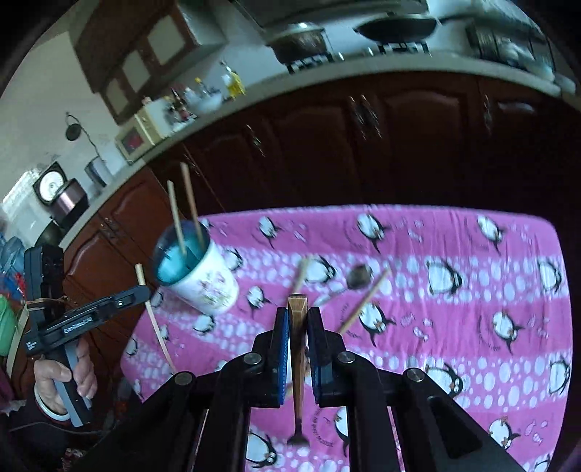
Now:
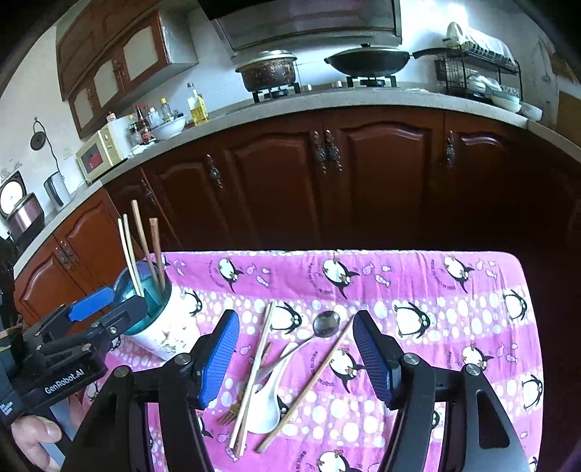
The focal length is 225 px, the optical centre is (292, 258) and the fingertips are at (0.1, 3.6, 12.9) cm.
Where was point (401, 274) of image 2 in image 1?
[433, 230]
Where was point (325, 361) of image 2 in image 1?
[355, 313]
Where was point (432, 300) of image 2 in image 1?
[464, 259]
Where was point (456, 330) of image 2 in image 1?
[488, 293]
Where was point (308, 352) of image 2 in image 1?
[339, 304]
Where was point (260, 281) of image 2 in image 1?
[298, 237]
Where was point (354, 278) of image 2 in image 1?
[388, 233]
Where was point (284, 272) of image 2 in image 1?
[320, 227]
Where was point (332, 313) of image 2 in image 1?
[365, 267]
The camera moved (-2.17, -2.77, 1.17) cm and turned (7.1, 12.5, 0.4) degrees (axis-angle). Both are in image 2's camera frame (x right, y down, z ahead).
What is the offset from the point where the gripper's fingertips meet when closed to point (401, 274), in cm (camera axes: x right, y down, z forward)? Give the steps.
Match in image 1: (433, 230)
Lens distortion: too large to triangulate
Depth by eye: about 30.1 cm
Right of the camera: about 15.8 cm
Down from the camera: about 2.4 cm
From the fingertips = (right, down, depth) - fingertips = (15.8, 2.4, 30.1) - (0.1, 3.6, 12.9) = (15.7, -1.2, 17.2) cm
Would the fingertips close on that exact spot? no
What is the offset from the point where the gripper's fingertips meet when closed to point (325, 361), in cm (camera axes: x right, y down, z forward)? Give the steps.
Match in image 1: (355, 313)
Lens distortion: too large to triangulate
Depth by eye: about 27.2 cm
Right of the camera: about 4.3 cm
Down from the camera: about 13.6 cm
From the fingertips = (right, down, depth) - fingertips = (4.3, 13.6, 27.2) - (0.1, 3.6, 12.9) = (4.2, 10.0, 14.3) cm
Would the fingertips close on that exact spot? no
